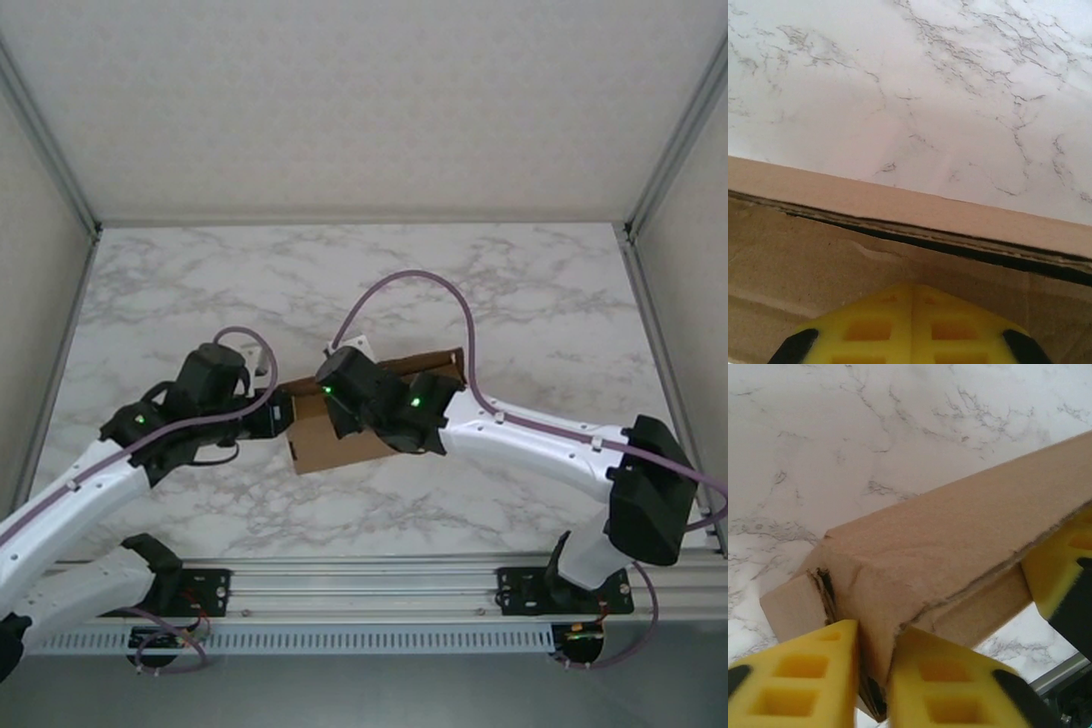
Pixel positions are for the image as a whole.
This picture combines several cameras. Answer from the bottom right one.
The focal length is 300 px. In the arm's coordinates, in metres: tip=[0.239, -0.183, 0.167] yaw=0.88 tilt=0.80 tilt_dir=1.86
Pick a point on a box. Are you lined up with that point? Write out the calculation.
Box: at (946, 538)
Going straight down, the gripper lands at: (773, 603)
Gap right in the image ≈ 0.007 m
Gap up in the image ≈ 0.029 m
Image right, in the arm's axes = (cos(yaw), sin(yaw)) = (cos(0.88), sin(0.88)) = (0.637, 0.771)
Image up, in the arm's axes = (-sin(yaw), cos(yaw)) = (-0.771, 0.637)
Move = gap right · image right + gap up · image up = 0.007 · (0.637, 0.771) + 0.029 · (-0.771, 0.637) = (-0.018, 0.024) m
Target = tip + move = (0.239, -0.183) + (-0.018, 0.024) = (0.221, -0.159) m
Length of the move = √((-0.018)² + 0.024²) = 0.030 m
Lined up (within 0.02 m)? 0.030 ≥ 0.02, so no
